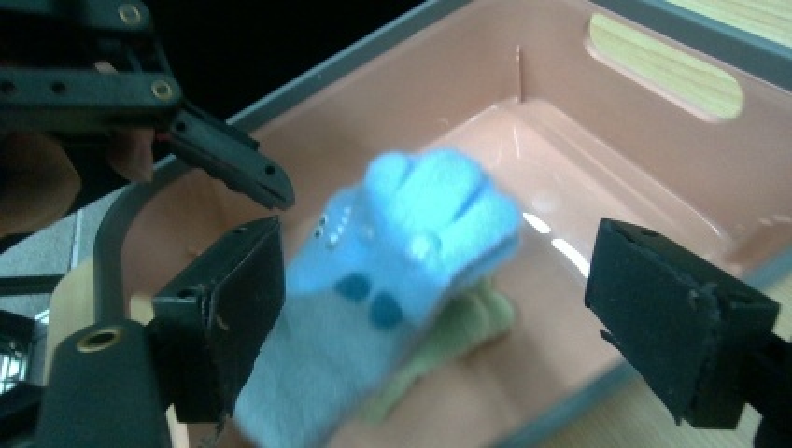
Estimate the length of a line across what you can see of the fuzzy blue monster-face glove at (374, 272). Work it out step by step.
Real size: about 12.3 cm
Opposite edges: (235, 413), (479, 168)
Size in the image = sqrt((479 - 235)^2 + (413 - 168)^2) = 346 px
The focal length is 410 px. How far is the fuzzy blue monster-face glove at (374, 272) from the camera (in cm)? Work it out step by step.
Distance = focal length * real size / size in the image = 410 * 12.3 / 346 = 14.6 cm
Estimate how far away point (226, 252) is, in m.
0.070
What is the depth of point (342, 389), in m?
0.137
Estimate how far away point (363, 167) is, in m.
0.265
